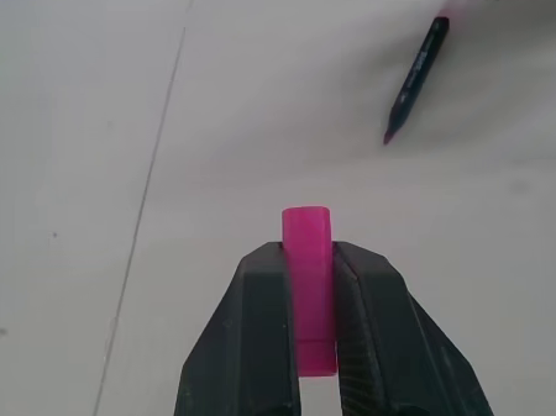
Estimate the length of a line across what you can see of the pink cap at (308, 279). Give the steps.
True size: about 3.1 cm
Opposite edges: (306, 208), (312, 375)
Size in pixels = sqrt((312 - 306)^2 + (375 - 208)^2) = 167 px
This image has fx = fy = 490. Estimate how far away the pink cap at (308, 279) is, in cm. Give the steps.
Distance = focal length * true size / size in pixels = 490 * 3.1 / 167 = 9.1 cm
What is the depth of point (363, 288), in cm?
7.5
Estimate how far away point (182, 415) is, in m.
0.06
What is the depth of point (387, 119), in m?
0.28
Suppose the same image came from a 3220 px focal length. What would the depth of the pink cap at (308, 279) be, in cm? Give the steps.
Distance = focal length * true size / size in pixels = 3220 * 3.1 / 167 = 59.8 cm
